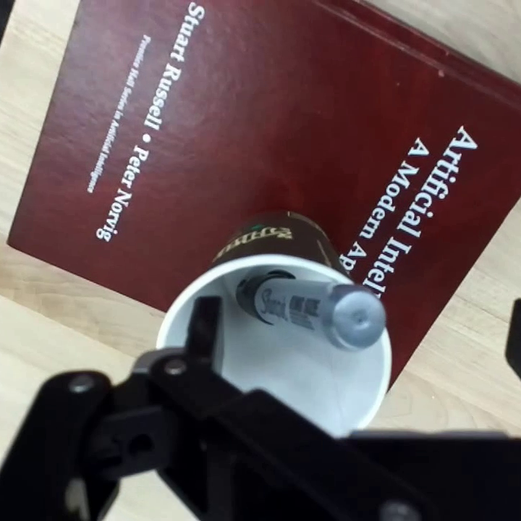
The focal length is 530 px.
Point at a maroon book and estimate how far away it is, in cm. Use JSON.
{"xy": [244, 107], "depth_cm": 26.9}
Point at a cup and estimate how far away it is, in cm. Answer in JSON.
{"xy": [327, 380], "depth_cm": 23.0}
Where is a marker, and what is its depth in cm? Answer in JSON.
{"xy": [327, 308], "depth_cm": 16.0}
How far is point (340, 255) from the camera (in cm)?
29.7
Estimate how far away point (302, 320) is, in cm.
18.0
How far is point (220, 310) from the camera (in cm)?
14.3
